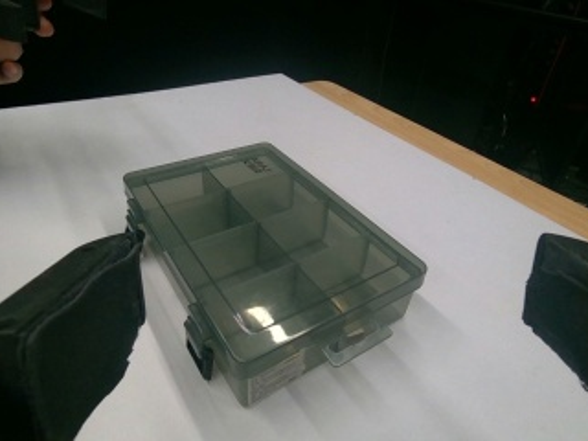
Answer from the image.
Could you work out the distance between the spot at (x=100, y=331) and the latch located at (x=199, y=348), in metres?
approx. 0.152 metres
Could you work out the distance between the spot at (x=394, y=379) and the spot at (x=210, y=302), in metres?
approx. 0.118 metres
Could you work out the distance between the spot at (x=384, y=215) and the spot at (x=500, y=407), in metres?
approx. 0.184 metres
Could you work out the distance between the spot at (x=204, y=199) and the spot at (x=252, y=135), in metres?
approx. 0.203 metres
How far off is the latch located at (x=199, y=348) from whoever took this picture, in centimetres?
approx. 21.3 centimetres
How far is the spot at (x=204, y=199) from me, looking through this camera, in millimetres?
approx. 305 millimetres
